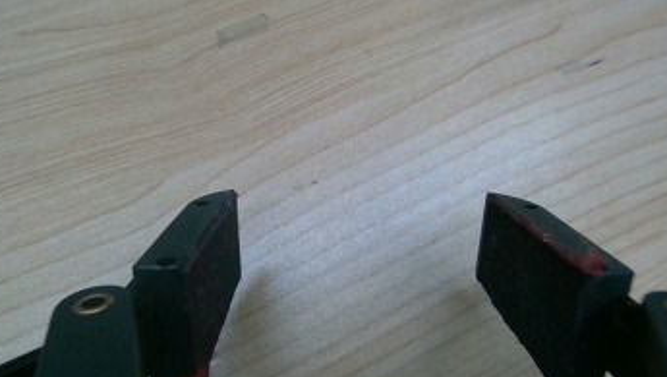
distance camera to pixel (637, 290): 11.3 cm
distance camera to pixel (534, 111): 14.5 cm
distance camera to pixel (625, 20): 16.9 cm
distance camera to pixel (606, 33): 16.5 cm
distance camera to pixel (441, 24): 16.7 cm
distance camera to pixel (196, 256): 7.0 cm
